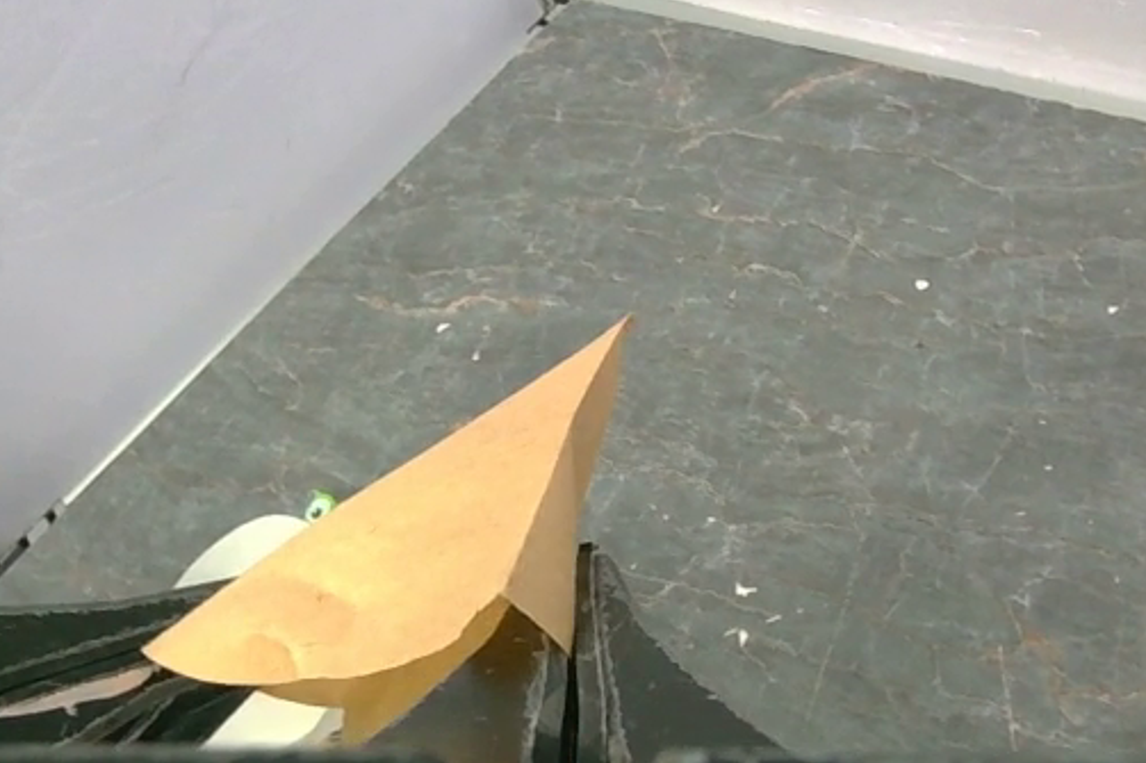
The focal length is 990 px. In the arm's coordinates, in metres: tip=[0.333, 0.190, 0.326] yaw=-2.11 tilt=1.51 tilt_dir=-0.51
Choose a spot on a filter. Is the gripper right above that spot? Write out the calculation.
Filter: at (411, 559)
Where the gripper would land: (574, 573)
Offset right in the picture ≈ -0.015 m
Offset up in the picture ≈ -0.006 m
Picture right, in the arm's axes = (cos(yaw), sin(yaw)) = (cos(-2.11), sin(-2.11)) = (-0.513, -0.858)
Picture up, in the arm's axes = (-sin(yaw), cos(yaw)) = (0.858, -0.513)
Move = offset right · picture right + offset up · picture up = -0.015 · (-0.513, -0.858) + (-0.006) · (0.858, -0.513) = (0.003, 0.016) m
Target = tip + move = (0.333, 0.190) + (0.003, 0.016) = (0.336, 0.206) m
Distance to move = √(0.003² + 0.016²) = 0.016 m
Lined up (within 0.02 m)? 0.016 < 0.02, so yes
